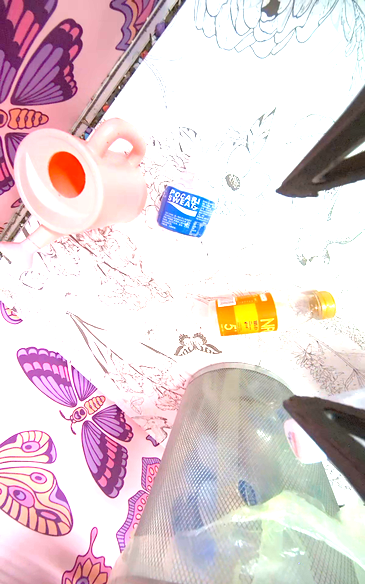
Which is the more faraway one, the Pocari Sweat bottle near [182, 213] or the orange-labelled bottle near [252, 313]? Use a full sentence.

Seen from the camera, of the Pocari Sweat bottle near [182, 213] and the orange-labelled bottle near [252, 313] the further one is the orange-labelled bottle.

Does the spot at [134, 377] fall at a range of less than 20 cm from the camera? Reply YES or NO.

NO.

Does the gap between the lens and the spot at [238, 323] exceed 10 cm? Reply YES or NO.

YES.

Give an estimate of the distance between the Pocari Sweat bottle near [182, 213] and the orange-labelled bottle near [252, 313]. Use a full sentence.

The Euclidean distance from the Pocari Sweat bottle near [182, 213] to the orange-labelled bottle near [252, 313] measures 16.1 cm.

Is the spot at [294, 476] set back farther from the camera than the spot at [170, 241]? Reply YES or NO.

NO.

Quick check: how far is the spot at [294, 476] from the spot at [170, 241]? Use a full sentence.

The 3D distance between the spot at [294, 476] and the spot at [170, 241] comes to 34.2 cm.

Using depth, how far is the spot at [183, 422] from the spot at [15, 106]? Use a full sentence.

The straight-line distance between the spot at [183, 422] and the spot at [15, 106] is 48.1 cm.

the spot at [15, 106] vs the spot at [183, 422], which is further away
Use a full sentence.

Between the spot at [15, 106] and the spot at [183, 422], the more distant from the lens is the spot at [183, 422].

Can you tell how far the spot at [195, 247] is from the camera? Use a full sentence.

The picture puts the spot at [195, 247] at a depth of 32.6 cm.

